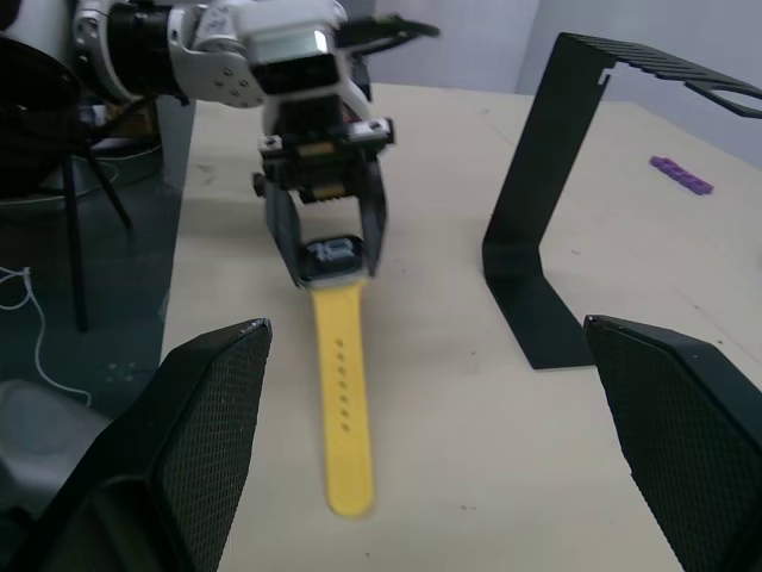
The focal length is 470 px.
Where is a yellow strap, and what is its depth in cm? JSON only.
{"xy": [337, 304], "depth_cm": 24.6}
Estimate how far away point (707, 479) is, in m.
0.065
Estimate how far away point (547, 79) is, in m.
0.278
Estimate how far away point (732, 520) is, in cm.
6.1
